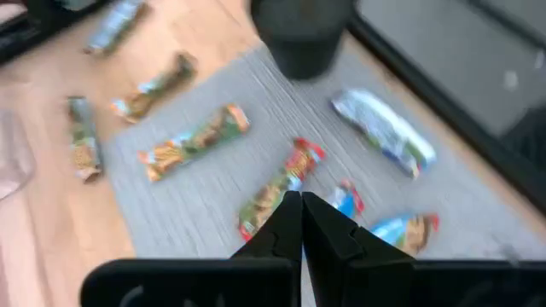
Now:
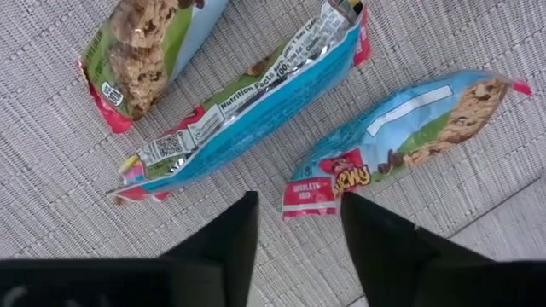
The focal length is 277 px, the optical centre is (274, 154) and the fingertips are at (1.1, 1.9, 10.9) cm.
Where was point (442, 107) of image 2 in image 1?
[401, 230]
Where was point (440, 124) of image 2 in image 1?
[404, 238]
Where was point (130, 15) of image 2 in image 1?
[262, 196]
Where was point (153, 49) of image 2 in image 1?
[268, 208]
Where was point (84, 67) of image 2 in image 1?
[239, 216]
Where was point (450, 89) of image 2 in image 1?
[402, 221]
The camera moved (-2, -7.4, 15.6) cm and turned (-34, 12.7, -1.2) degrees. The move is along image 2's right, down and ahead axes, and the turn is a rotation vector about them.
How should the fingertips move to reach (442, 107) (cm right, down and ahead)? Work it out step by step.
In image 1: (401, 230)
Lens distortion: small
Without the rotation = (401, 230) rotated by (34, -12.7, 1.2) degrees = (333, 62)
Disparity in x = 333 - 442 = -109 px
Pixels from centre = 333 - 274 = 59 px
Depth = (focal length * move right - pixels from centre * move ahead) / disparity = (277 * (-2) - 59 * 15.6) / (-109) = (-554 - 920.4) / (-109) = -1474.4 / (-109) = 13.5 cm
Right of the camera = (x - centre x) * depth / focal length = (442 - 274) * 13.5 / 277 = 8.2 cm
Down from the camera = (y - centre y) * depth / focal length = (107 - 154) * 13.5 / 277 = -2.3 cm
Offset = (right, down, depth) - fingertips = (8.2, -2.3, 13.5) - (1.1, 1.9, 10.9) = (7.1, -4.2, 2.6) cm
Between the fingers? no
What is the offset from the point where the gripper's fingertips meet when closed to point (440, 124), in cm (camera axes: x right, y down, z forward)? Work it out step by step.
In image 1: (404, 238)
Lens distortion: small
Without the rotation = (404, 238) rotated by (34, -12.7, 1.2) degrees = (334, 70)
Disparity in x = 334 - 440 = -106 px
Pixels from centre = 334 - 274 = 60 px
Depth = (focal length * move right - pixels from centre * move ahead) / disparity = (277 * (-2) - 60 * 15.6) / (-106) = (-554 - 936) / (-106) = -1490 / (-106) = 14.1 cm
Right of the camera: about 8.6 cm
Down from the camera: about -1.5 cm
Offset = (right, down, depth) - fingertips = (8.6, -1.5, 14.1) - (1.1, 1.9, 10.9) = (7.5, -3.4, 3.2) cm
Between the fingers? no
